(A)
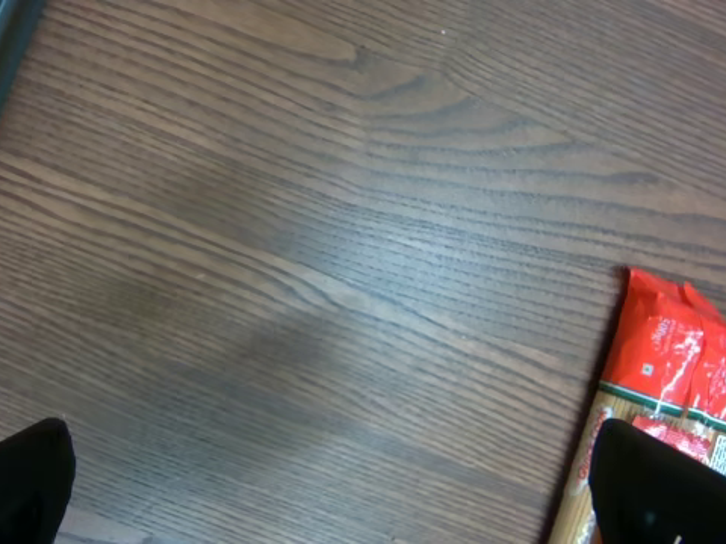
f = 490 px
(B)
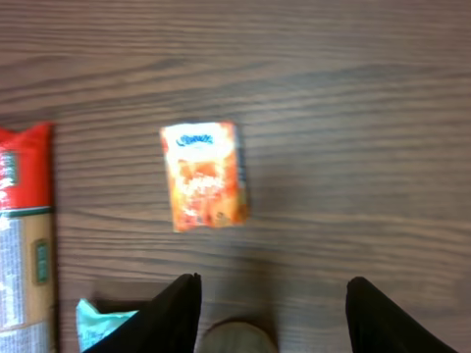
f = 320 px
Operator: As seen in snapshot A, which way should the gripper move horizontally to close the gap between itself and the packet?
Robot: right
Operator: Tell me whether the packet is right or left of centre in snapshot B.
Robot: left
